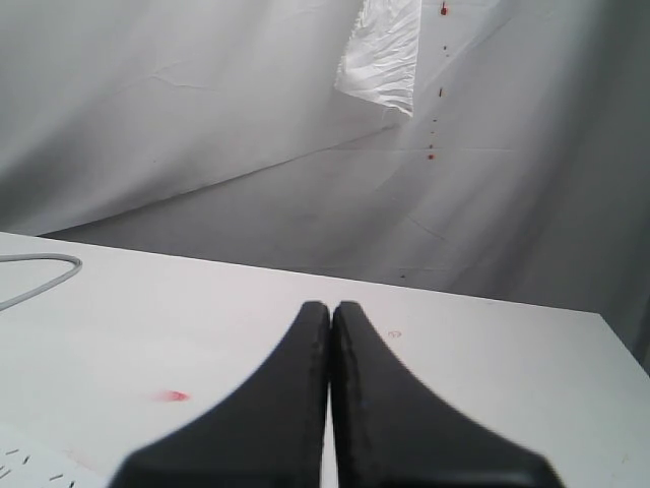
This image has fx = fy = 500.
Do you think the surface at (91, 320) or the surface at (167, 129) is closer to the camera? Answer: The surface at (91, 320) is the nearer one.
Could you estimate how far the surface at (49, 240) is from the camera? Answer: The surface at (49, 240) sits about 75.1 centimeters away.
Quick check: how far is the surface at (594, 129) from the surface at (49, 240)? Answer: Somewhere around 90.8 centimeters.
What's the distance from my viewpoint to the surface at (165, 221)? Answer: Roughly 102.6 centimeters from the viewpoint.
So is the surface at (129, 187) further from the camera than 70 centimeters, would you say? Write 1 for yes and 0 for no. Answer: 1
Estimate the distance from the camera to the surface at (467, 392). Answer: 50.2 centimeters or so.
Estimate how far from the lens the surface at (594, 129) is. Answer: 87.9 centimeters.
